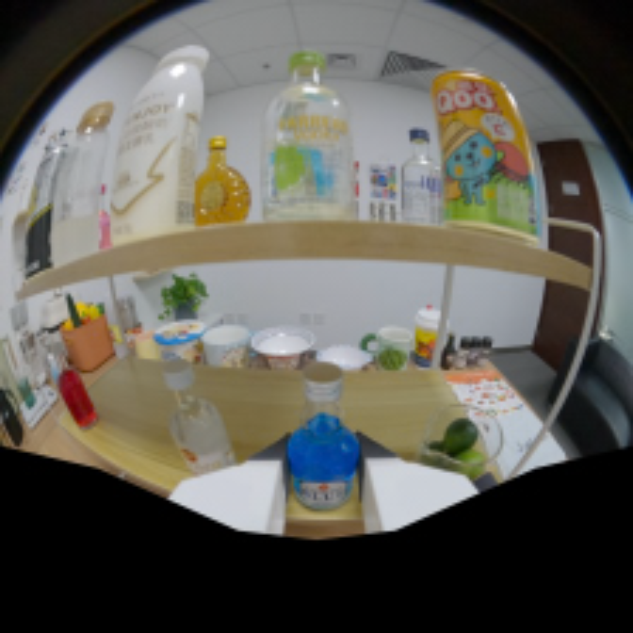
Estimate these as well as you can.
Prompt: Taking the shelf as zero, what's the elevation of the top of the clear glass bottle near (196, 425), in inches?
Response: 3.9 inches

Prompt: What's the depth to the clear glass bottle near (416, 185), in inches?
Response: 6.3 inches

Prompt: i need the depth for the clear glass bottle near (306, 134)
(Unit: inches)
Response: 2.8 inches

